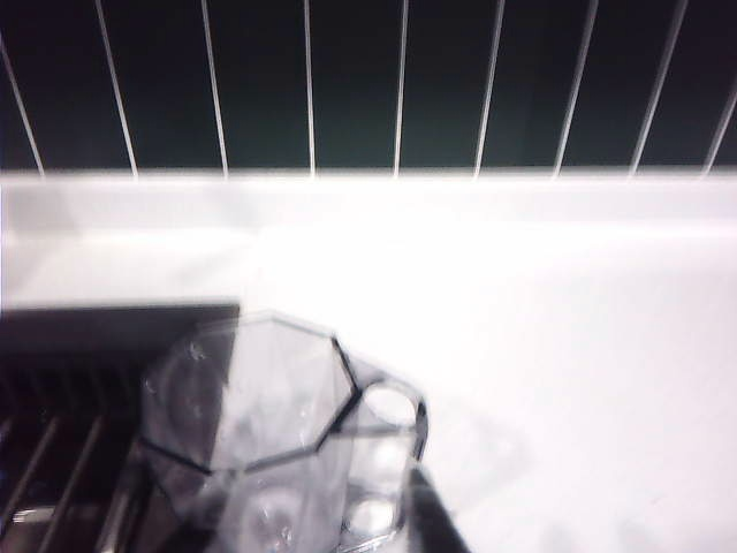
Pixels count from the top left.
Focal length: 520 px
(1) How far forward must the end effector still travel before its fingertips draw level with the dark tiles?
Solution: 39.7 centimeters
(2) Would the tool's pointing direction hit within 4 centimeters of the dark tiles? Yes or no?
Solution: Yes
